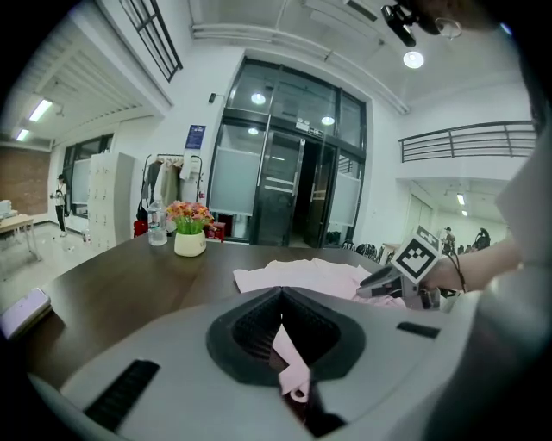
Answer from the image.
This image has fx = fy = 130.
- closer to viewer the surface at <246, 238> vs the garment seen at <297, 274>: garment seen at <297, 274>
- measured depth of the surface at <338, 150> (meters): 2.6
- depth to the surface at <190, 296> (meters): 0.2
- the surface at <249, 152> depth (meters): 2.4
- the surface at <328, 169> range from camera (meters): 2.8
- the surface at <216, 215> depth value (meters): 2.5
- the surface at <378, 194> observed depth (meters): 2.8
